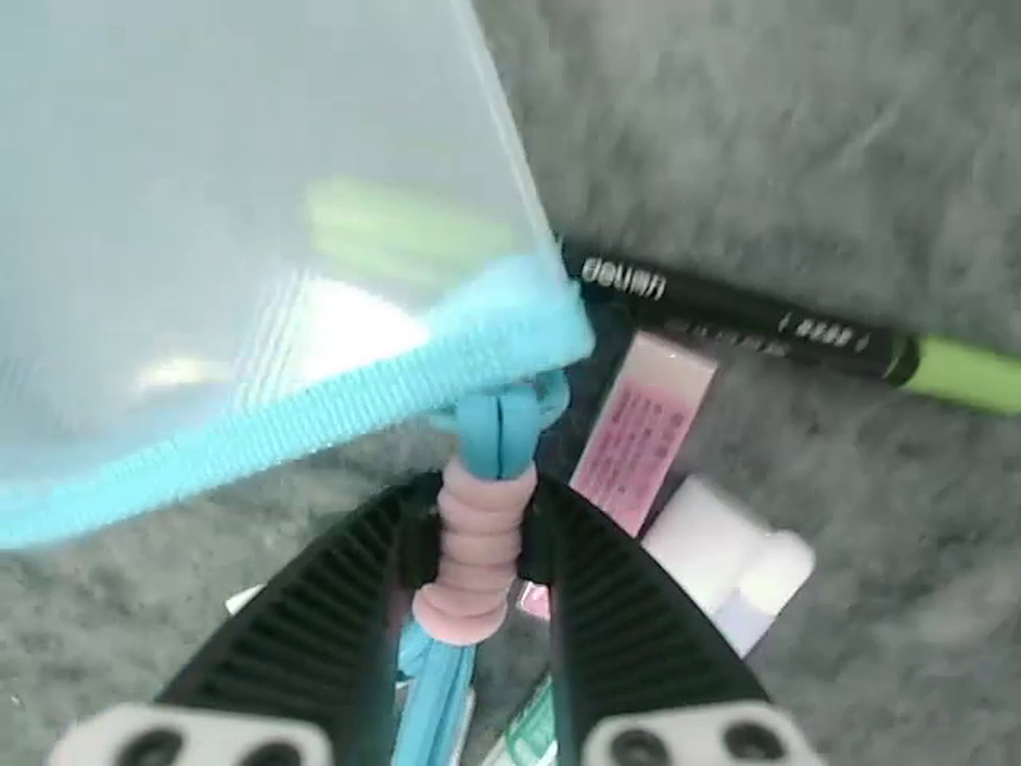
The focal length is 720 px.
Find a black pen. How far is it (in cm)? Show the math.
Position in the image: (672, 302)
Edges: (783, 356), (797, 304)
Span in pixels = sqrt((797 - 783)**2 + (356 - 304)**2) = 54 px
Physical span ~ 1.1 cm
Distance from the camera = focal length * physical span / span in pixels = 720 * 1.1 / 54 = 14.7 cm
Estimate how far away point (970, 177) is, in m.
0.143
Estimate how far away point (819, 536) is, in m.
0.163
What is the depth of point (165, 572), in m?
0.173
